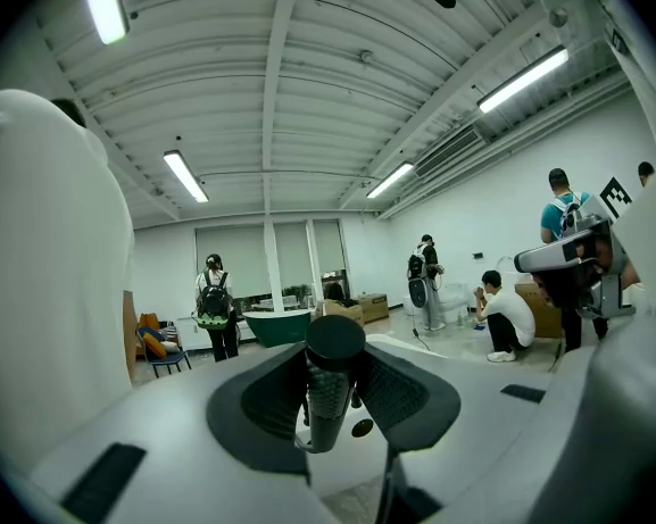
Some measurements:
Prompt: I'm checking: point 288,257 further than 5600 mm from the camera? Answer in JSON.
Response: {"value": false}

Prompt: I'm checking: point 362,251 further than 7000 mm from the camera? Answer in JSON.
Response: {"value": false}

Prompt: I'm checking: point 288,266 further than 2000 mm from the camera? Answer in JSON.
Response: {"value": true}

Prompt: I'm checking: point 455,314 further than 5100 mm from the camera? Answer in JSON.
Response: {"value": false}

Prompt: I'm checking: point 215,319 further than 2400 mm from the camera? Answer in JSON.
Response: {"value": false}

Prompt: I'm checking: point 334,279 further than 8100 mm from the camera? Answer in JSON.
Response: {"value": false}

